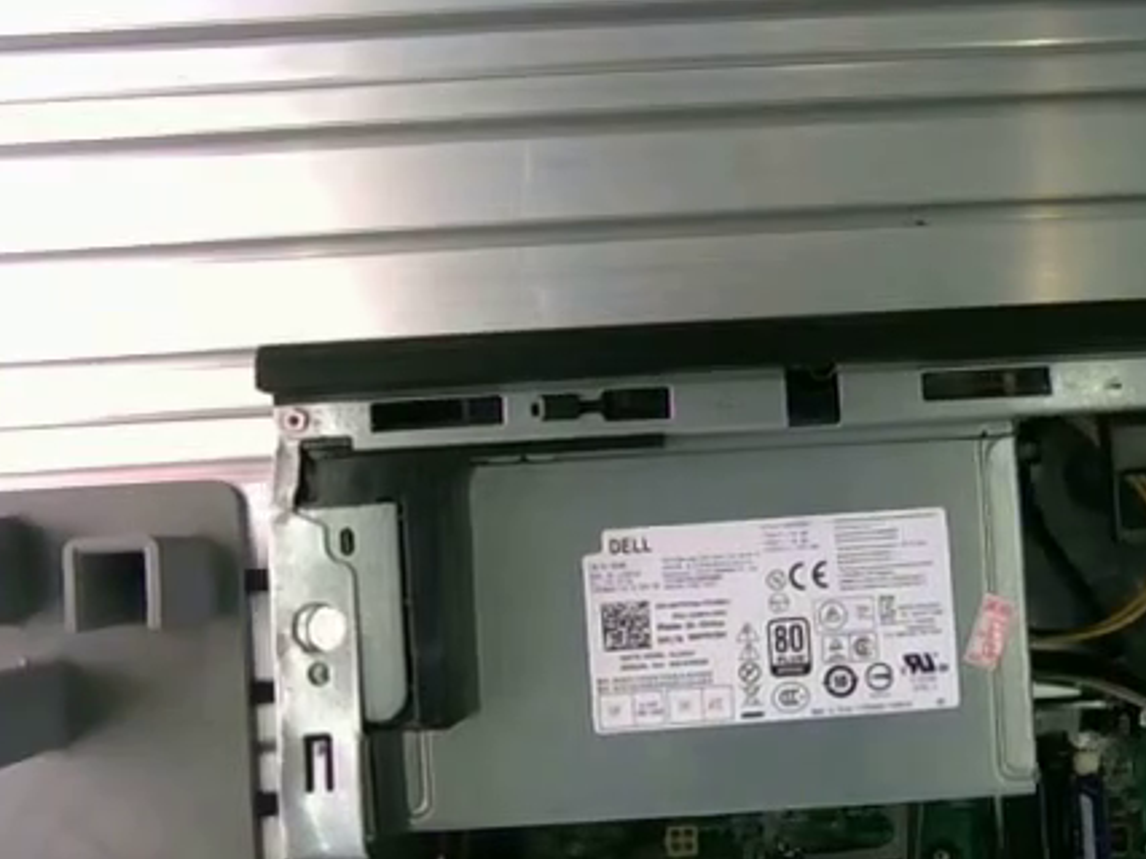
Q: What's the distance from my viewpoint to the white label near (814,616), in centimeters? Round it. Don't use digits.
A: Twenty-two centimetres.
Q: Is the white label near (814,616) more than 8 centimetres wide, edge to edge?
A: No.
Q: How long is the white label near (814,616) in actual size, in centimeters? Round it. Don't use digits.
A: Eight centimetres.
